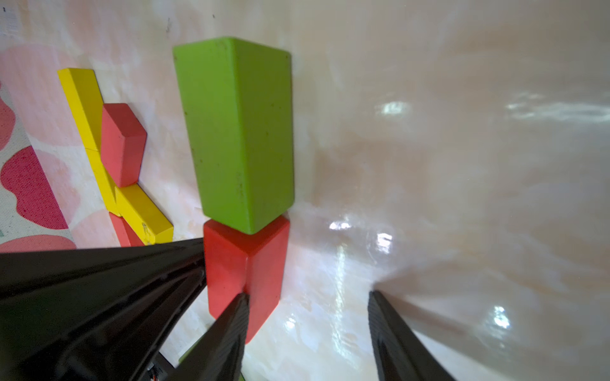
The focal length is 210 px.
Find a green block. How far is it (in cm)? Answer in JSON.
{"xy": [233, 74], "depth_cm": 6.4}
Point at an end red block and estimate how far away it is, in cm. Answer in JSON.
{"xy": [130, 240], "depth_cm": 20.9}
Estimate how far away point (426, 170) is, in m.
0.072
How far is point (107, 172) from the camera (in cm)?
18.9
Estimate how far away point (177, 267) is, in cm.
9.8
